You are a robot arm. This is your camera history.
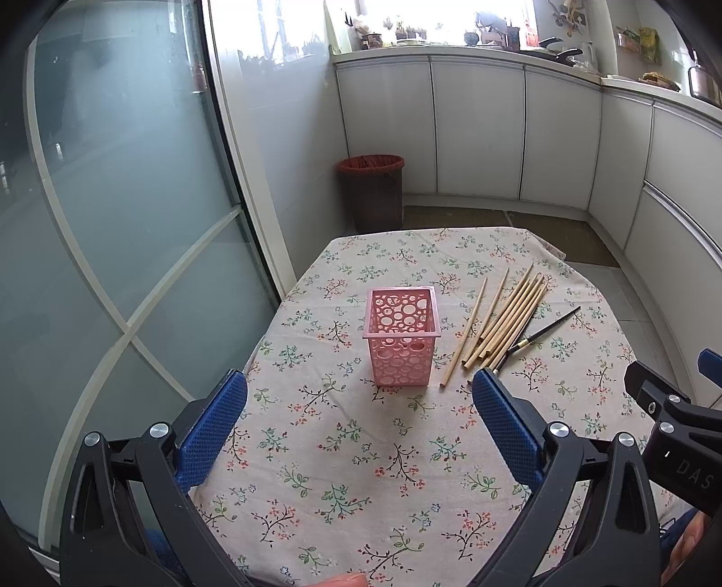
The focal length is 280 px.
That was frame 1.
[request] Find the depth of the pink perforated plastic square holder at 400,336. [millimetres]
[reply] 268 mm
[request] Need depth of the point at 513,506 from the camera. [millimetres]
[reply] 194 mm
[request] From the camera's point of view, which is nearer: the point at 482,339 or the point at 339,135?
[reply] The point at 482,339
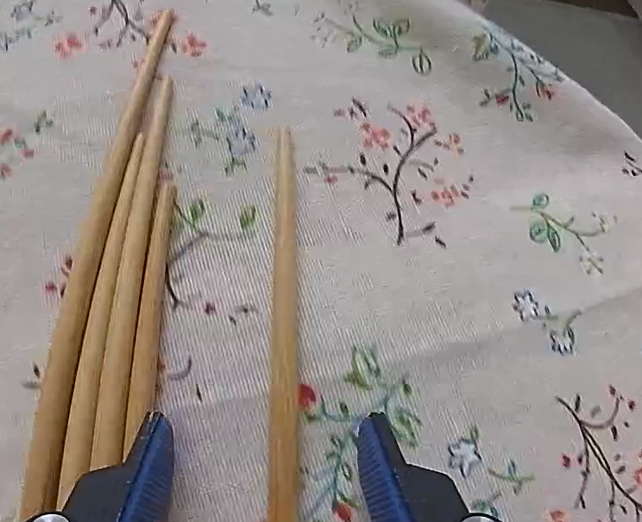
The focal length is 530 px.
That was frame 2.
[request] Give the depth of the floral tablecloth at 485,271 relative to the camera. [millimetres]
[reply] 149 mm
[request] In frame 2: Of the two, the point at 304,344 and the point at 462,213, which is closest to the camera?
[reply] The point at 304,344
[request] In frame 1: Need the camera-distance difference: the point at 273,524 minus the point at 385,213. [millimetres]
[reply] -852 mm
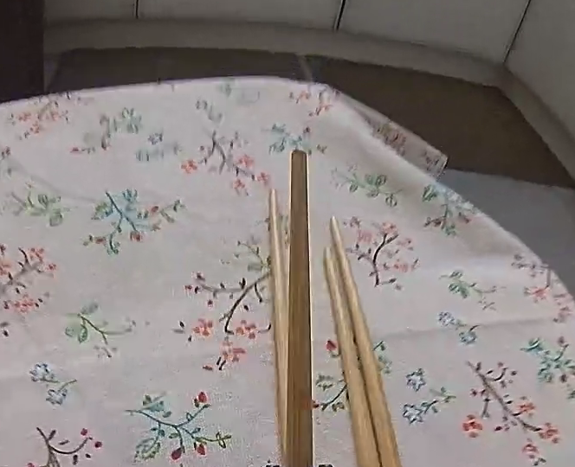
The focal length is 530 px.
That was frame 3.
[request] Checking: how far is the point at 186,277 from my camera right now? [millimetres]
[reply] 264 mm
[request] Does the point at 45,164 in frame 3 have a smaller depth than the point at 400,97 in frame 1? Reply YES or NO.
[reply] YES
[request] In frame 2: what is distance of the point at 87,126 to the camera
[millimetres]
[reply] 153 mm
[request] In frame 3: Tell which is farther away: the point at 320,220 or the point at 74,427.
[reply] The point at 320,220
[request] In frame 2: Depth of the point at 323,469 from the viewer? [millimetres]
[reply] 119 mm
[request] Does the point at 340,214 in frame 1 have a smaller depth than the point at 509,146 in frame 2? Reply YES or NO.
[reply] NO
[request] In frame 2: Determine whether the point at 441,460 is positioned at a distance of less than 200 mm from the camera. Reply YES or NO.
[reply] YES
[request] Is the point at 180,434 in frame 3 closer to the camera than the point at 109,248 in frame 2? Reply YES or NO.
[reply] NO
